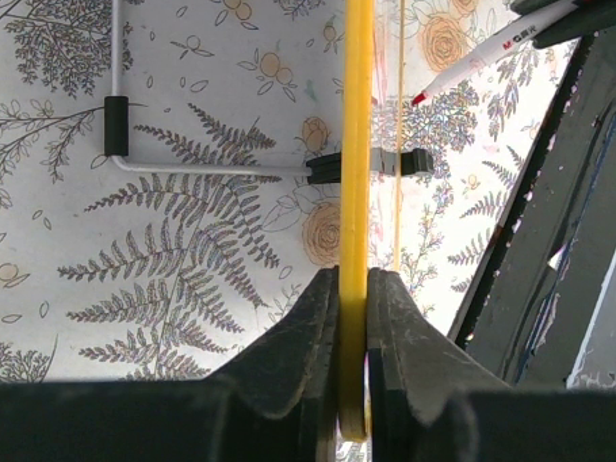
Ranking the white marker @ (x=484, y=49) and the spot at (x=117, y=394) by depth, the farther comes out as the white marker @ (x=484, y=49).
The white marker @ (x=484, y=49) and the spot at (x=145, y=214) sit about seventeen centimetres from each other.
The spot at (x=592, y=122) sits forty-five centimetres from the camera.
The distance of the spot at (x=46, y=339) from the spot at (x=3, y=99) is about ten centimetres.
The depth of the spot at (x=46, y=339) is twenty-six centimetres.
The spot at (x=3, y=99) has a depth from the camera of twenty-five centimetres.
